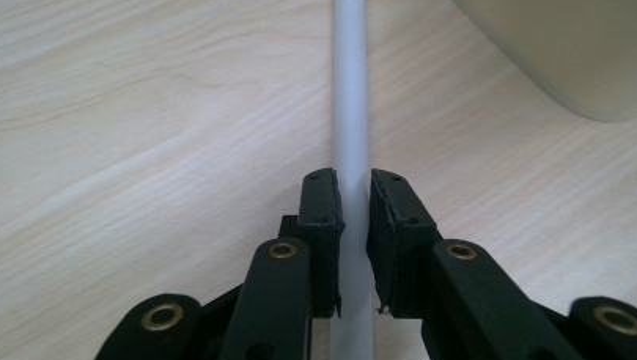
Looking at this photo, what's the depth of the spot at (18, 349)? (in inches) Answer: 4.0
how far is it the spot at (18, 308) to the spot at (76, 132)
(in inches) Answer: 2.4
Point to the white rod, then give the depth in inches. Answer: (351, 112), 4.1 inches
